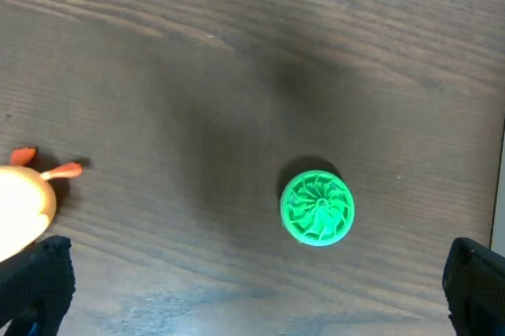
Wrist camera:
Edge to edge, the green ball spans 5 cm.
The distance between the lens and the green ball is 27 cm.
The distance between the camera and the yellow duck toy comes out to 25 cm.
